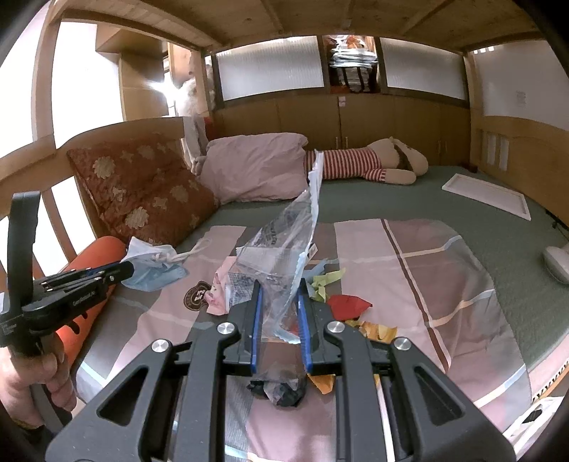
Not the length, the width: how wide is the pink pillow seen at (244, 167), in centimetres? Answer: 47.1 cm
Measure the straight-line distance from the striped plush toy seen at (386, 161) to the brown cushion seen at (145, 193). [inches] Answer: 41.1 in
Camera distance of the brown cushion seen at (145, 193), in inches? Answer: 22.6 in
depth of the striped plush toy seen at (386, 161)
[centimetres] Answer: 96.3 cm
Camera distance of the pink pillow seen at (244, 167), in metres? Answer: 0.934 m
